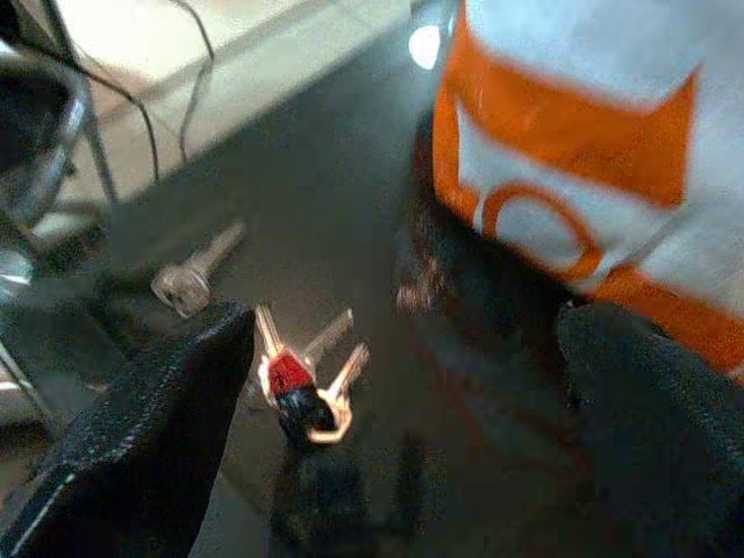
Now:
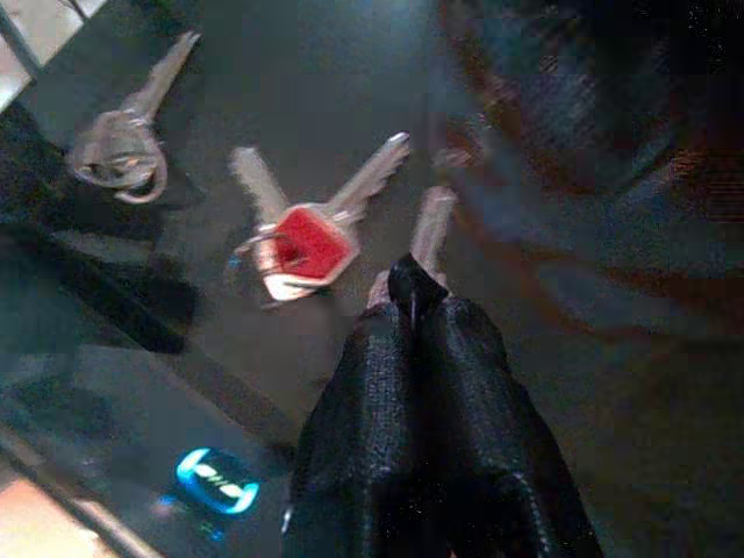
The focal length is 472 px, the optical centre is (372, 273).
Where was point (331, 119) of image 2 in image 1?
[321, 284]
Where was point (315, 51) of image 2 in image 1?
[321, 242]
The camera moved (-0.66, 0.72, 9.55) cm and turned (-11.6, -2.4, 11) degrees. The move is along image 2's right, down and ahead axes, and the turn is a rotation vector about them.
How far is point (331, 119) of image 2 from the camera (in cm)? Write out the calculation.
Match in image 1: (321, 284)
Lens distortion: small
Corrected for the turn = (321, 284) rotated by (11.6, 2.4, -11) degrees = (334, 196)
Disparity in y = 196 − 119 = 77 px
Pixels from centre = 196 − 273 = -77 px
Depth = (focal length × move down − pixels from centre × move ahead) / disparity = (472 × 0.72 − (-77) × 9.55) / 77 = (339.84 − (-735.35)) / 77 = 1075.19 / 77 = 14.0 cm
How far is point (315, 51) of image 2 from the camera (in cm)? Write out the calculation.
Match in image 1: (321, 242)
Lens distortion: small
Corrected for the turn = (321, 242) rotated by (11.6, 2.4, -11) degrees = (325, 153)
Disparity in y = 153 − 51 = 102 px
Pixels from centre = 153 − 273 = -120 px
Depth = (focal length × move down − pixels from centre × move ahead) / disparity = (472 × 0.72 − (-120) × 9.55) / 102 = (339.84 − (-1146)) / 102 = 1485.84 / 102 = 14.6 cm
